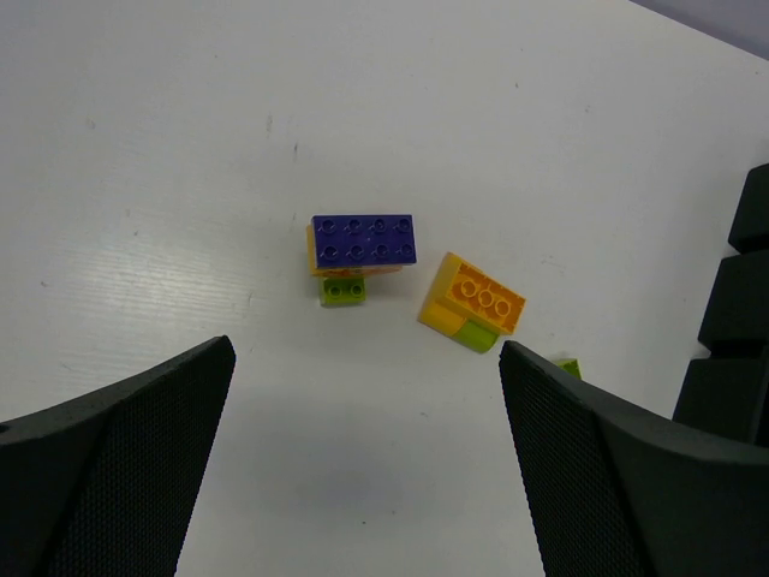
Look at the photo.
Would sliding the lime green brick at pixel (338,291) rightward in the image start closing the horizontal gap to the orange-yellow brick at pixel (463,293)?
yes
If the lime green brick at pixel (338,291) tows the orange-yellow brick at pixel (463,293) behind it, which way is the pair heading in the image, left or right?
left
